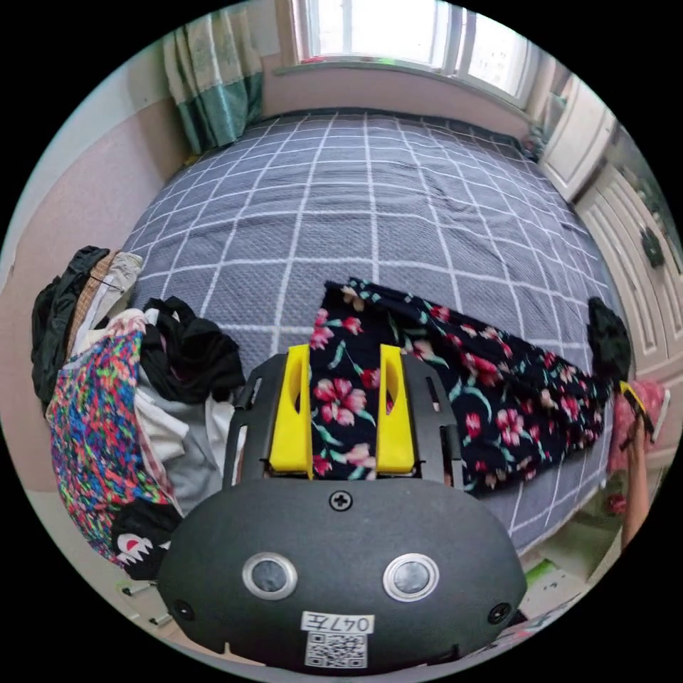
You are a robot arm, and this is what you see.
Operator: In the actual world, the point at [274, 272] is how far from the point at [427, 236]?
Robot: 14.6 in
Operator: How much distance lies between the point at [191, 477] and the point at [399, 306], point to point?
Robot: 18.7 in
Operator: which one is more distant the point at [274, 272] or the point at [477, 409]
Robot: The point at [274, 272]
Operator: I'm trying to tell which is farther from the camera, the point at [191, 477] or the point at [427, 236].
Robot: The point at [427, 236]
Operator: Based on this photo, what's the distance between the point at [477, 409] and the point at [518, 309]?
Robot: 11.3 in
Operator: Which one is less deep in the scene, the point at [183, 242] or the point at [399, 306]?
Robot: The point at [399, 306]
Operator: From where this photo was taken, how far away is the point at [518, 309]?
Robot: 15.1 in
